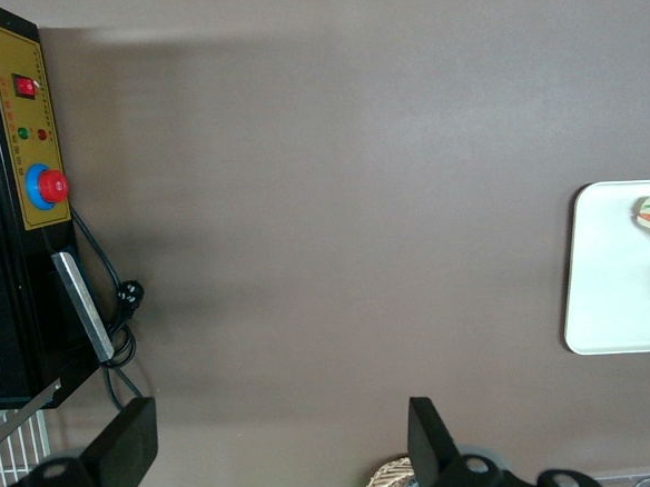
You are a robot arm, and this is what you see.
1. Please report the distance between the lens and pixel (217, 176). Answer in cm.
58.8 cm
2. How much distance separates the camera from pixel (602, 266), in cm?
62.1 cm
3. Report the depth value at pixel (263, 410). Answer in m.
0.660 m
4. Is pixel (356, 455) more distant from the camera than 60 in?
no
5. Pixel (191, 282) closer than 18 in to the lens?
no
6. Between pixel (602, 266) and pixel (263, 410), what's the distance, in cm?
54.9 cm
